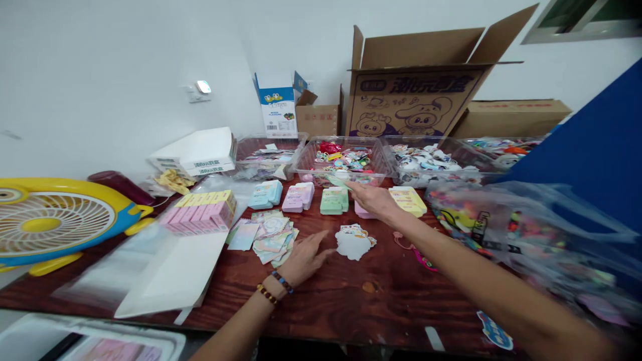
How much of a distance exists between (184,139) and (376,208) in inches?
34.79

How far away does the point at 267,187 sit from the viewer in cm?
57.1

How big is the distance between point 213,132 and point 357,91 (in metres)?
0.721

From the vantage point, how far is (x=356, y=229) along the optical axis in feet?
1.441

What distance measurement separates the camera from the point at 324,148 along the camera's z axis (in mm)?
863

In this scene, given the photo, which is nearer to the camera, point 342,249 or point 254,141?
point 342,249

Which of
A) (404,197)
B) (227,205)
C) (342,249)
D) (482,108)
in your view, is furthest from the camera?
(482,108)

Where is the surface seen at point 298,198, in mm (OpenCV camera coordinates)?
(-56, 81, 508)

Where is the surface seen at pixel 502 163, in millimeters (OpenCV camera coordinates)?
(728, -88, 609)

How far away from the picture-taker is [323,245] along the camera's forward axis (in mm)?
416

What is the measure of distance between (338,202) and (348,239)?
144 mm

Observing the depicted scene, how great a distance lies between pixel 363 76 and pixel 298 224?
873 mm

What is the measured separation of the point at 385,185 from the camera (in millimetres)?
630

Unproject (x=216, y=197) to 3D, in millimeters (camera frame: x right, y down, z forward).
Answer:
(-303, 69, 475)

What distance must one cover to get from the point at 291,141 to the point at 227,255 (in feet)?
2.540

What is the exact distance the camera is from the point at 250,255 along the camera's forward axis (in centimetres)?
39.9

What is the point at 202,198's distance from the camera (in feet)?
1.557

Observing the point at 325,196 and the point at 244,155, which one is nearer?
the point at 325,196

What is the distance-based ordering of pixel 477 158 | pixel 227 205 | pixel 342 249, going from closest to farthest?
pixel 342 249, pixel 227 205, pixel 477 158

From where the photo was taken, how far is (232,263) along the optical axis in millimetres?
390

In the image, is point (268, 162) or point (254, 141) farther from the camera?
point (254, 141)

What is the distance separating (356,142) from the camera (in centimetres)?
101.0

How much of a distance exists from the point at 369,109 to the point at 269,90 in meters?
0.601
